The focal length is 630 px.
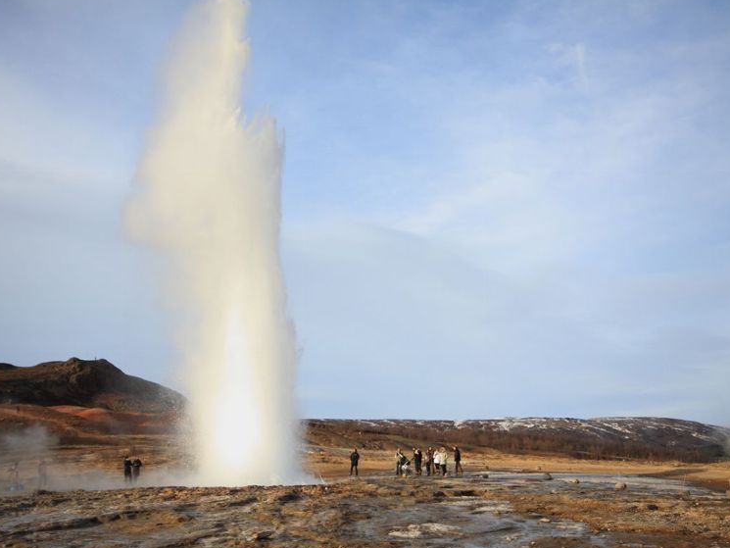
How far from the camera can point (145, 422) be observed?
58815mm

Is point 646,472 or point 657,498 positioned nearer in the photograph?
point 657,498

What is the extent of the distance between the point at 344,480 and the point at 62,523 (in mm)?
14426

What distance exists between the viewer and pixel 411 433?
75825mm

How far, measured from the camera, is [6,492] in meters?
23.2

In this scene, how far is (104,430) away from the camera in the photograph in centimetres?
5144

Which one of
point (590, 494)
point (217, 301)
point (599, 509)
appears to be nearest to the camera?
point (599, 509)

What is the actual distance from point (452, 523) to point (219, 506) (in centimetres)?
575

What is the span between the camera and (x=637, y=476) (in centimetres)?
3433

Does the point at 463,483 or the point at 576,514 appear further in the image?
the point at 463,483

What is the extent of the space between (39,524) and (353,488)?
9.95 meters

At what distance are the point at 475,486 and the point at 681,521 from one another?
30.6 feet

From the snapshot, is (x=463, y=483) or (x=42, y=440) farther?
(x=42, y=440)

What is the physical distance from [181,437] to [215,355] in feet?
79.8

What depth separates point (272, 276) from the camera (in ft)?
82.1

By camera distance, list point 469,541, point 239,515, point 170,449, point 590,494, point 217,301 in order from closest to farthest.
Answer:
point 469,541 < point 239,515 < point 590,494 < point 217,301 < point 170,449

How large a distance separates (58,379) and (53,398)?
3439 millimetres

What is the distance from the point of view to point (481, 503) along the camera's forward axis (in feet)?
59.1

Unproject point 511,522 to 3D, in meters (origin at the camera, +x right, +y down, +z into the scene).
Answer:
(3.34, 5.64, 14.45)

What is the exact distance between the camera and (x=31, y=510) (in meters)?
16.3

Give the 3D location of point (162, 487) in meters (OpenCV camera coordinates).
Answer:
(-6.32, 6.66, 19.77)

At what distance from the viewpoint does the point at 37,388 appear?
6545 cm

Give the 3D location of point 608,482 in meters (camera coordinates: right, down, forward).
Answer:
(10.77, 9.22, 28.04)
